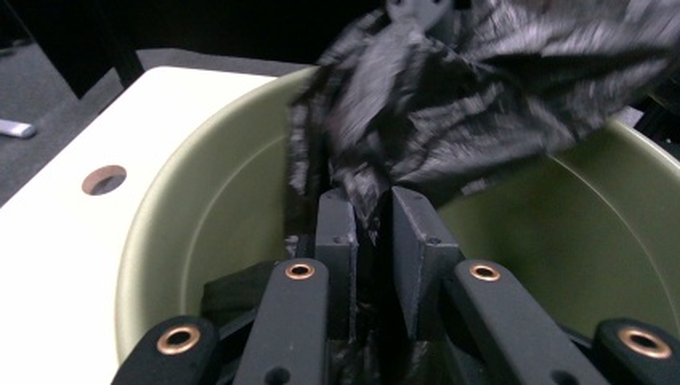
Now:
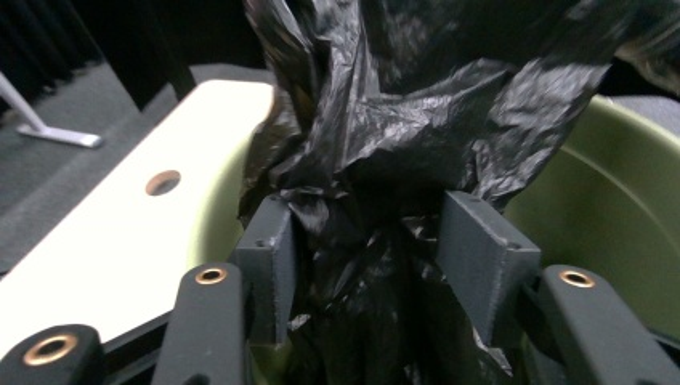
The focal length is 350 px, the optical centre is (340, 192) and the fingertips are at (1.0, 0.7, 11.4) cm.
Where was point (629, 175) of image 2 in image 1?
[602, 178]
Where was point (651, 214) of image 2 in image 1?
[620, 215]
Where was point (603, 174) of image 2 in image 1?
[578, 177]
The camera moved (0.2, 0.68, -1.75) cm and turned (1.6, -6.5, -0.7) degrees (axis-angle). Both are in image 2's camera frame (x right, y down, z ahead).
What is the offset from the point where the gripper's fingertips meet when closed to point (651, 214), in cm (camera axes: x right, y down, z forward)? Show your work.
Same point in image 1: (620, 215)
Lens distortion: small
Without the rotation = (620, 215) rotated by (-1.6, 6.5, 0.7) degrees = (692, 232)
Disparity in x = 692 − 651 = 41 px
Pixels from centre = 692 − 340 = 352 px
Depth = (focal length × move right − pixels from centre × move ahead) ÷ disparity = (350 × 0.2 − 352 × (-1.75)) ÷ 41 = (70 − (-616)) ÷ 41 = 686 ÷ 41 = 16.7 cm
Right of the camera ≈ 15.1 cm
Down from the camera ≈ 1.0 cm
From the fingertips = (right, down, depth) − fingertips = (15.1, 1.0, 16.7) − (1.0, 0.7, 11.4) = (14.1, 0.3, 5.3) cm
Is that point where the fingertips would close? no
